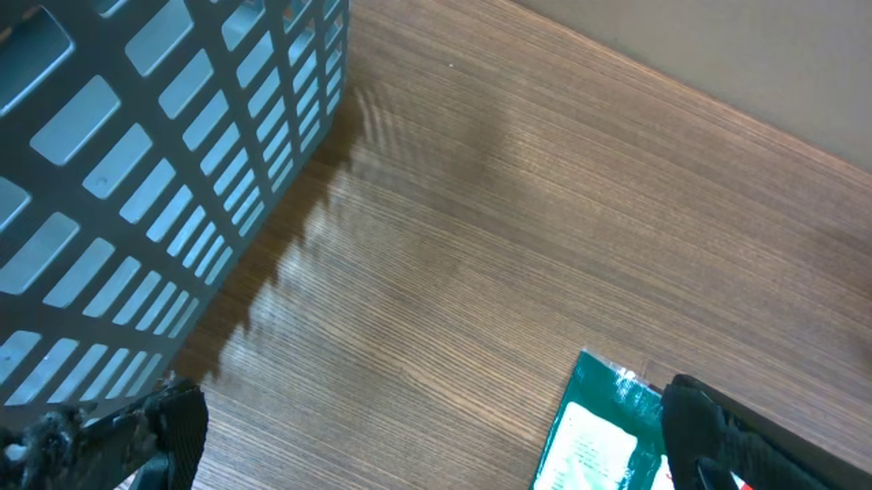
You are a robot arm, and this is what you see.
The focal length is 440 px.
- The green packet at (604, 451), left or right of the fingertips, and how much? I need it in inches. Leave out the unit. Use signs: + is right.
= 4.5
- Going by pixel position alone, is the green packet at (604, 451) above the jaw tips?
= no
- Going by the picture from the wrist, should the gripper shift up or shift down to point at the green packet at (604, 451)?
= down
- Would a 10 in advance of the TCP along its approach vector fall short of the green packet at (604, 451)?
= no
